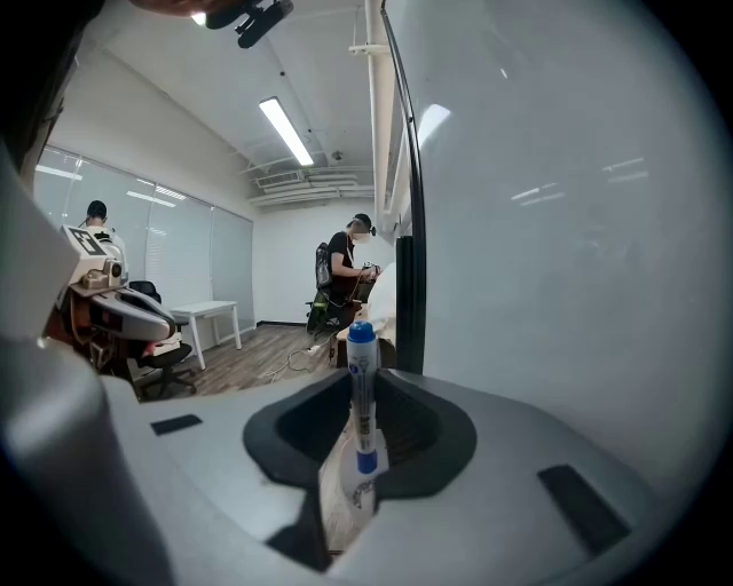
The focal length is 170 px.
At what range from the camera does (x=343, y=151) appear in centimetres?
238.4

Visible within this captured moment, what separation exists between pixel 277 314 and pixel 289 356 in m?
1.504

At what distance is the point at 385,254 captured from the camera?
3026mm

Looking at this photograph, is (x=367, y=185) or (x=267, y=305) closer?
(x=367, y=185)

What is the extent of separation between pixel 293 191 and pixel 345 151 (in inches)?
45.63

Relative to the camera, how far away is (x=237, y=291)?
2861 mm

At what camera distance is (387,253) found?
3021 mm

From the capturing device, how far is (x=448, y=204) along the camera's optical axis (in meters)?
0.095

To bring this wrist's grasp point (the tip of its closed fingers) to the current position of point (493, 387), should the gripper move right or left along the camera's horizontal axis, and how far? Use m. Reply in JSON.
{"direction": "right", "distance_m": 0.063}

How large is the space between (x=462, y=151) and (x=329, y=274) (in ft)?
4.799

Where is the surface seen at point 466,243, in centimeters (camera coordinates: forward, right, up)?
(8.1, 5.2, 2.3)

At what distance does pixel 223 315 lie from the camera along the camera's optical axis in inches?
97.29

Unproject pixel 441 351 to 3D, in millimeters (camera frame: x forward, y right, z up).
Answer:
(110, 52, -44)

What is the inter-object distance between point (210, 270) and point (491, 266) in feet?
11.026

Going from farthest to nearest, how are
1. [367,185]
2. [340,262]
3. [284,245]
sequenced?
[284,245]
[367,185]
[340,262]

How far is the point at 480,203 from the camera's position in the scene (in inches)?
2.63

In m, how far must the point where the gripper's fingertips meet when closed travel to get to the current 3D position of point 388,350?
0.793

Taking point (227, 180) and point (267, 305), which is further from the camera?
point (267, 305)

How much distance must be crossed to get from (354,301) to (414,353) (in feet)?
4.546

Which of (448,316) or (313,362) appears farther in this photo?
(313,362)

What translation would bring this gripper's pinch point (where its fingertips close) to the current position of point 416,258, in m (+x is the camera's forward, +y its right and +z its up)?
(0.037, 0.050, 0.079)

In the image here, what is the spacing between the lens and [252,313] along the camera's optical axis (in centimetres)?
328.8

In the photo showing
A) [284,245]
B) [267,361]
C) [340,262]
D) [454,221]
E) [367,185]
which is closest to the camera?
[454,221]

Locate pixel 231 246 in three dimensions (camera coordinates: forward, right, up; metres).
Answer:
(2.649, -2.452, 0.751)

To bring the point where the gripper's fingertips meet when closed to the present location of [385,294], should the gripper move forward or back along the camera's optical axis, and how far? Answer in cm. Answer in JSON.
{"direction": "forward", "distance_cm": 71.5}

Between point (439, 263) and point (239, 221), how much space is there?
3.849 metres

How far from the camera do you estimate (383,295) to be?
0.824m
